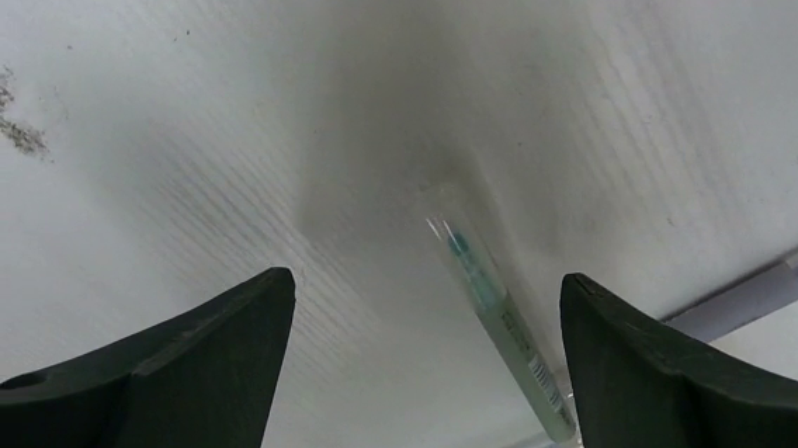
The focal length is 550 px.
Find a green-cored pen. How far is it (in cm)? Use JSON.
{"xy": [467, 257], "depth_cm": 15.6}
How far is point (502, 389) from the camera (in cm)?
19.5
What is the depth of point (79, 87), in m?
0.127
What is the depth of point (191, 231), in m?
0.152
